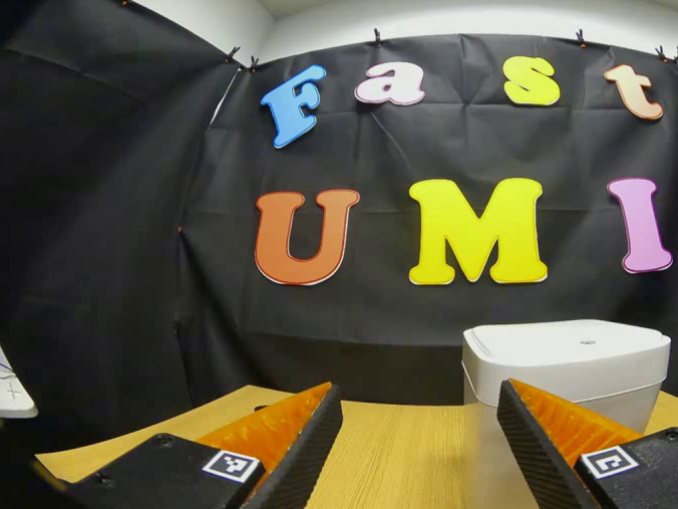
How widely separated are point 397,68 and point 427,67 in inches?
3.37

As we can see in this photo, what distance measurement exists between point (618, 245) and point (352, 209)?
0.664 m

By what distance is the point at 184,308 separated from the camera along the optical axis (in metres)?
0.821

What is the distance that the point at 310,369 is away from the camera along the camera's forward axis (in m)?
0.736

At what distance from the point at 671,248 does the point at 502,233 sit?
49.6 centimetres

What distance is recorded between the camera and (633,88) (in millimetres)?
521

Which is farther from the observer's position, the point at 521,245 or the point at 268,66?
the point at 268,66

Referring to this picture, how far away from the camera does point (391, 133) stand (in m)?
0.749

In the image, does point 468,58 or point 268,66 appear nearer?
point 468,58

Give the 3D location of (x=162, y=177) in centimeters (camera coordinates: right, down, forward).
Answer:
(-48.0, -22.0, 73.5)

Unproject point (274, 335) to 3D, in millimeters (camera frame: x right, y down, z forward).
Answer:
(-171, 228, 780)

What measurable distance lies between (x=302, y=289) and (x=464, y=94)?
2.340ft

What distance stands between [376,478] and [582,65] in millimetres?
1177

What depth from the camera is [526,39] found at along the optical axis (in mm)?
636

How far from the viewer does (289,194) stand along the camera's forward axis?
32.20 inches

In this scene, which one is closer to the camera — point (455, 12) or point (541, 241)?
point (541, 241)

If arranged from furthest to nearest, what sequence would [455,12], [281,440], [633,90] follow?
[455,12] > [633,90] > [281,440]

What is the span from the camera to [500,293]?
2.078 feet

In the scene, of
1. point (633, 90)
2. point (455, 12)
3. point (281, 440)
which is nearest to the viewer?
point (281, 440)

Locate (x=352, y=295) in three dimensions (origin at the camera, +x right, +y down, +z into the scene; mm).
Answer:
(30, 108, 738)

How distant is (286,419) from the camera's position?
104 millimetres

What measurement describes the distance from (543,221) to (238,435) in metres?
0.735

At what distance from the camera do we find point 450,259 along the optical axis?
0.681 m
